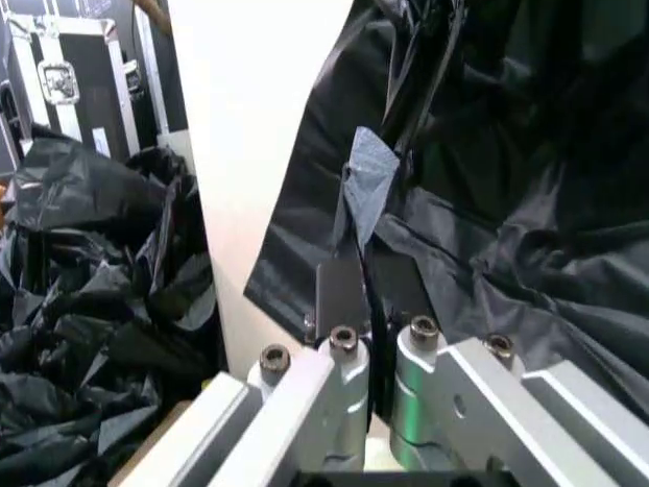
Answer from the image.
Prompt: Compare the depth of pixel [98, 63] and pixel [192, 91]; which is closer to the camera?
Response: pixel [192, 91]

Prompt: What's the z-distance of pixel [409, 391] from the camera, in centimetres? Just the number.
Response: 8.7

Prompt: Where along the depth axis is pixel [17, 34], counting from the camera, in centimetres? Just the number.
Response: 80.0

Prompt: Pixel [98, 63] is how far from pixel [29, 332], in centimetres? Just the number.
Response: 58.4

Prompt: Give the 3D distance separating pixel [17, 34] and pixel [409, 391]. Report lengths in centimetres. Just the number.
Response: 111.2

